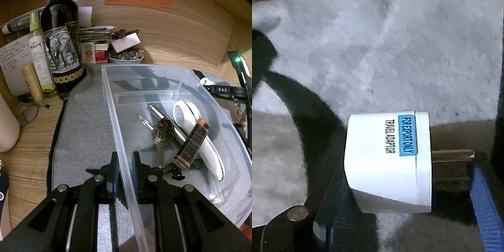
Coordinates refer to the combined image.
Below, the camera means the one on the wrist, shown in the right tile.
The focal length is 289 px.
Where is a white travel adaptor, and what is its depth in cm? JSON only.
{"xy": [385, 158], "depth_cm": 8.9}
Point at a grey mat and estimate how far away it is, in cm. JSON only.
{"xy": [420, 60], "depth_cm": 16.7}
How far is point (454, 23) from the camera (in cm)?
18.1
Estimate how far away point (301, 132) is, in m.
0.148
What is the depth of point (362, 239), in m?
0.114
